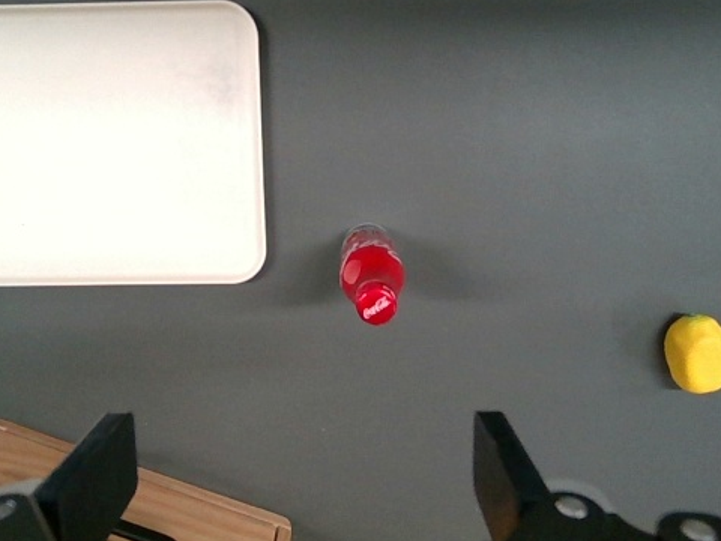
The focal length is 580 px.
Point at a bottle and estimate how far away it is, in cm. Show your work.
Location: (373, 269)
Opposite edges: (340, 275), (403, 275)
Size in pixels = 403 − 340 = 63 px
Actual size ≈ 4.9 cm
Distance = focal length × actual size / size in pixels = 580 × 4.9 / 63 = 45.1 cm
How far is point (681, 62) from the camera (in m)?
0.543
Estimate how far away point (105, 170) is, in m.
0.560
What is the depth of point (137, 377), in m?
0.596
